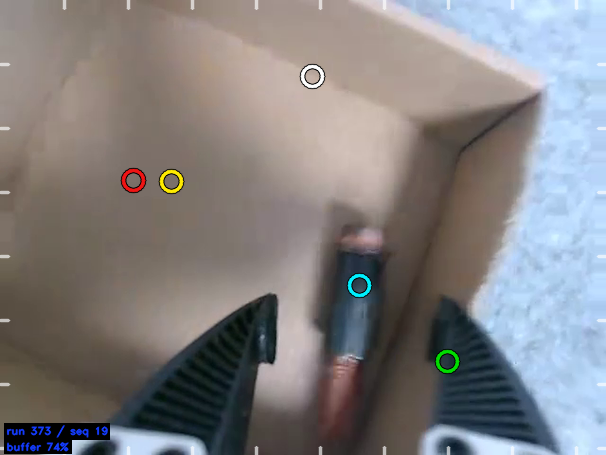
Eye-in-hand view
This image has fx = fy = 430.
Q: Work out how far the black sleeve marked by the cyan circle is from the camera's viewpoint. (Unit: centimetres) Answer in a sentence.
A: It's about 14.9 centimetres away.
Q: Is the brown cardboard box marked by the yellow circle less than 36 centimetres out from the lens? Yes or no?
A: yes
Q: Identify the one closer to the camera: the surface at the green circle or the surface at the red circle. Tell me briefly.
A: The surface at the green circle, it seems.
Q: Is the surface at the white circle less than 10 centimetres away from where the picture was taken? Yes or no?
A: no
